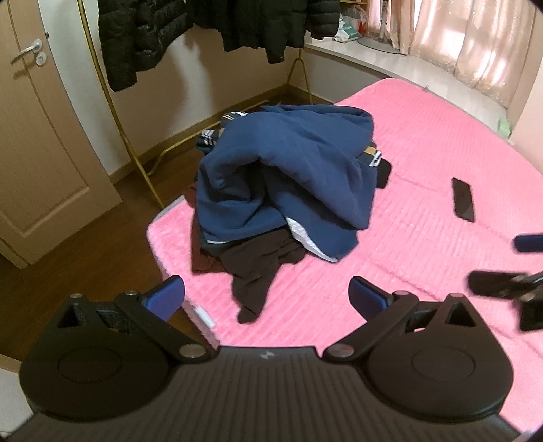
Estimate the distance between the camera and the spot at [475, 173]. 69.0 cm
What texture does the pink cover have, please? Ribbed, with fine lines
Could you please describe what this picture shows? A pile of dark clothes, with a navy blue garment on top, lies on a pink-covered bed in a room with a door, dark jackets hanging at the top and pale curtains, with black gripper parts in the foreground.
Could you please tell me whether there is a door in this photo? Yes, there is a door on the left side of the photo.
